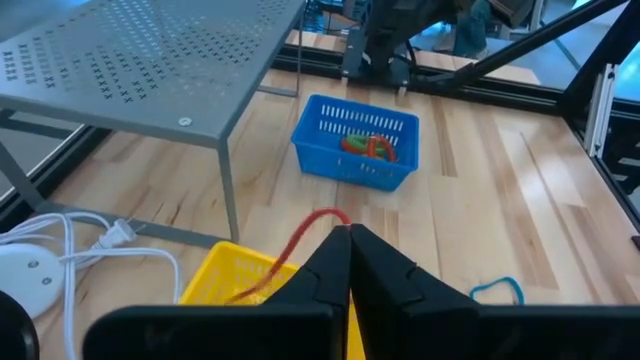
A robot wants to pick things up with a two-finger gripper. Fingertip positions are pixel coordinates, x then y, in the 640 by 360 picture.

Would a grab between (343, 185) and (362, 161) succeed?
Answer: Yes

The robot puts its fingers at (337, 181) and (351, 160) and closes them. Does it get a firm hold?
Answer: Yes

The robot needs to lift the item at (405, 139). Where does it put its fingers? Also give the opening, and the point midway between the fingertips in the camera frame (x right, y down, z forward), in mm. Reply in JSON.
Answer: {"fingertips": [[291, 127], [319, 134]], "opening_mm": 40, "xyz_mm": [-23, -71, 446]}

